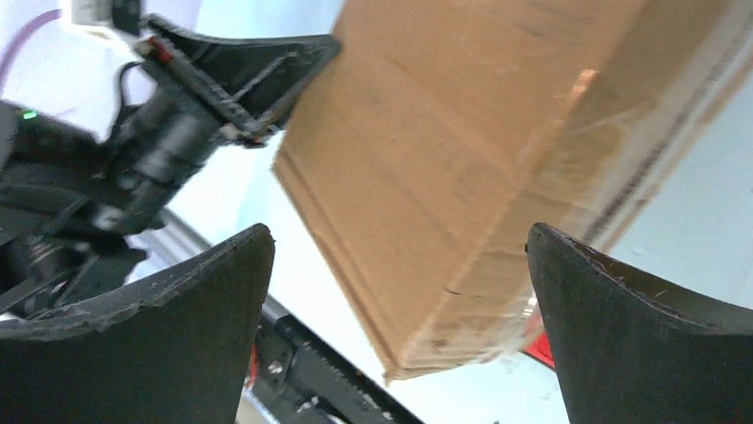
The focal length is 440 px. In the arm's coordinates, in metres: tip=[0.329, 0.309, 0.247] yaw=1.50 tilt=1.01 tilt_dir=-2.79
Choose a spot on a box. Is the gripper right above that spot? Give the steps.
Box: pixel (544, 60)
Where the gripper would land: (470, 219)
Error right in the picture ≈ 0.032 m
Error up in the picture ≈ 0.067 m
Picture right, in the arm's axes = (cos(yaw), sin(yaw)) = (cos(1.50), sin(1.50)) = (0.071, 0.997)
Picture up, in the arm's axes = (-sin(yaw), cos(yaw)) = (-0.997, 0.071)
Move = error right * picture right + error up * picture up = 0.032 * (0.071, 0.997) + 0.067 * (-0.997, 0.071) = (-0.065, 0.037) m
Target = tip + move = (0.329, 0.309) + (-0.065, 0.037) = (0.264, 0.346) m
Length of the move = sqrt((-0.065)^2 + 0.037^2) = 0.075 m
Lined up (within 0.02 m)? 0.075 >= 0.02, so no
